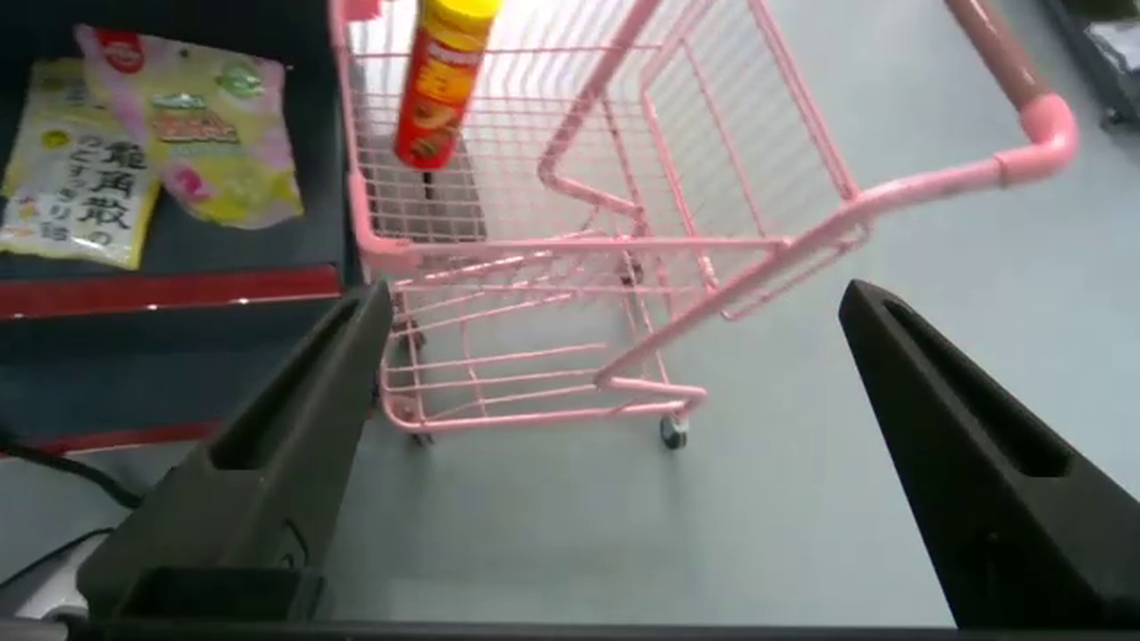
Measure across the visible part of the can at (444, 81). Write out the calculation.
Actual size ≈ 6.0 cm
Endpoints: (408, 74), (473, 87)
Size in the image = √((473 - 408)² + (87 - 74)²) = 66 px
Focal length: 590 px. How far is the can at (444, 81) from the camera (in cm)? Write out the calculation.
Depth = focal length × actual size / size in the image = 590 × 6.0 / 66 = 53.6 cm
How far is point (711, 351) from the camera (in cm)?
132.1
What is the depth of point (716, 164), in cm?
156.8
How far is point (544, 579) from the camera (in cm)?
107.5
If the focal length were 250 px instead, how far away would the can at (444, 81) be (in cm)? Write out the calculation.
Depth = focal length × actual size / size in the image = 250 × 6.0 / 66 = 22.7 cm
